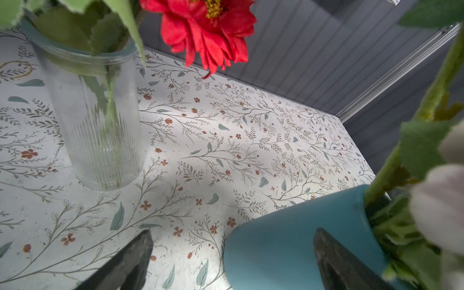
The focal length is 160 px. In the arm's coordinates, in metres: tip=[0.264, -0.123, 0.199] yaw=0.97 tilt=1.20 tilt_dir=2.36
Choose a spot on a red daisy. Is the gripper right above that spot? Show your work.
Red daisy: at (208, 32)
Where the gripper would land: (174, 270)
Error right in the image ≈ -0.040 m (measured in the arm's xy plane; from this camera angle, the point appears right of the landing spot)
Error up in the image ≈ 0.077 m
Image right, in the arm's axes = (cos(yaw), sin(yaw)) = (cos(0.97), sin(0.97)) = (0.565, 0.825)
Image up, in the arm's axes = (-sin(yaw), cos(yaw)) = (-0.825, 0.565)
Move = error right * image right + error up * image up = -0.040 * (0.565, 0.825) + 0.077 * (-0.825, 0.565) = (-0.086, 0.011) m
Target = tip + move = (0.264, -0.123) + (-0.086, 0.011) = (0.178, -0.112) m
Length of the move = sqrt((-0.086)^2 + 0.011^2) = 0.087 m
Lined up (within 0.02 m)? 0.087 >= 0.02, so no
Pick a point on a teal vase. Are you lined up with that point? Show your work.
Teal vase: at (289, 250)
Where the gripper would land: (174, 270)
Error right in the image ≈ 0.078 m
Error up in the image ≈ 0.005 m
Image right, in the arm's axes = (cos(yaw), sin(yaw)) = (cos(0.97), sin(0.97)) = (0.565, 0.825)
Image up, in the arm's axes = (-sin(yaw), cos(yaw)) = (-0.825, 0.565)
Move = error right * image right + error up * image up = 0.078 * (0.565, 0.825) + 0.005 * (-0.825, 0.565) = (0.040, 0.067) m
Target = tip + move = (0.264, -0.123) + (0.040, 0.067) = (0.304, -0.056) m
Length of the move = sqrt(0.040^2 + 0.067^2) = 0.078 m
Lined up (within 0.02 m)? 0.078 >= 0.02, so no
